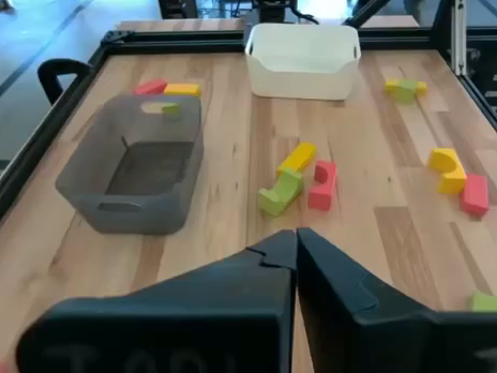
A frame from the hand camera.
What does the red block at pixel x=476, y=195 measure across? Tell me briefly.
That'd be about 3.3 cm.
